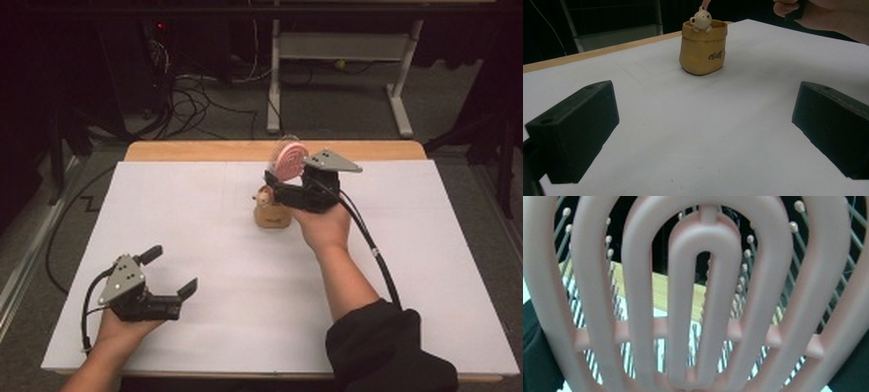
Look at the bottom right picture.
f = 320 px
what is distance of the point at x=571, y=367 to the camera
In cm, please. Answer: 8 centimeters
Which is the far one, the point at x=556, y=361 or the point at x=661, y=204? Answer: the point at x=556, y=361
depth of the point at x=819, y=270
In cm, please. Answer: 7 centimeters
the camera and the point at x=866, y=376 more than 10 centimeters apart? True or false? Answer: false
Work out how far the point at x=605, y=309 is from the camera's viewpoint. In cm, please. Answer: 7 centimeters
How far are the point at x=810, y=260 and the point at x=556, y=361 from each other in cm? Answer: 7 centimeters
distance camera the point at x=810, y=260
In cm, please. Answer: 7 centimeters
